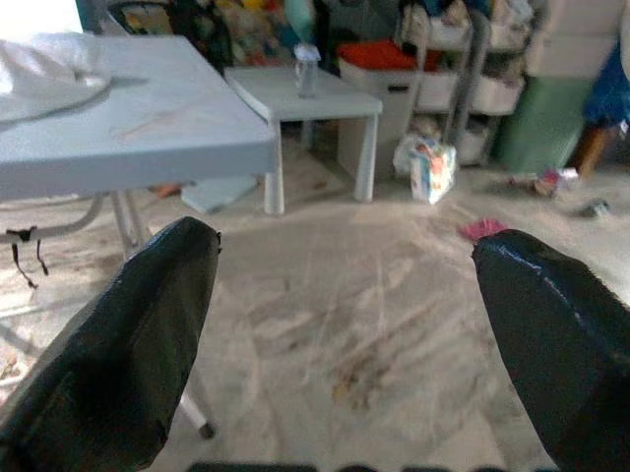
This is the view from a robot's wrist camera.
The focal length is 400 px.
The depth of the point at <519, 272> is 81mm.
Along the camera's viewing axis, the point at <293, 410> is 962mm out.
The point at <252, 328> lies at roughly 1166mm from the camera.
Relative to the camera, the point at <220, 438> sits at a depth of 894mm.
The camera is separated from the point at <567, 281> by 71mm.
